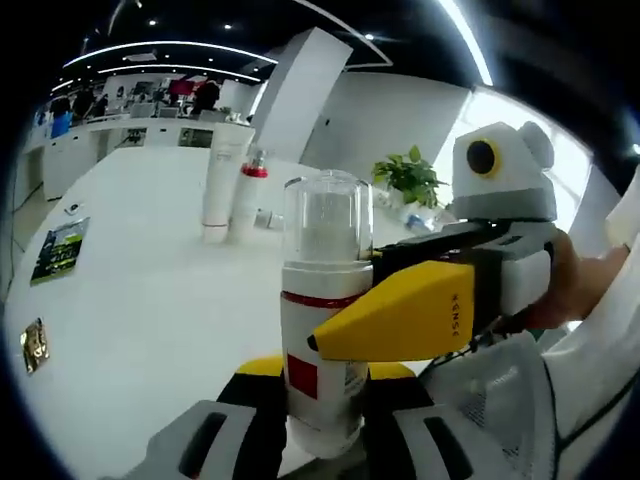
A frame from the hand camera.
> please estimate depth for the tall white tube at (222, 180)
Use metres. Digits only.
0.252
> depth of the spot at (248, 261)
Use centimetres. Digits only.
31.5
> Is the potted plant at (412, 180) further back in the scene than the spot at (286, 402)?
yes
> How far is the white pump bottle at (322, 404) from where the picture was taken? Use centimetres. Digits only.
7.0
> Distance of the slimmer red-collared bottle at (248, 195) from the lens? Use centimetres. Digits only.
28.9
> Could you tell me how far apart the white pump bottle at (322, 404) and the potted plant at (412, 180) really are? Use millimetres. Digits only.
1038
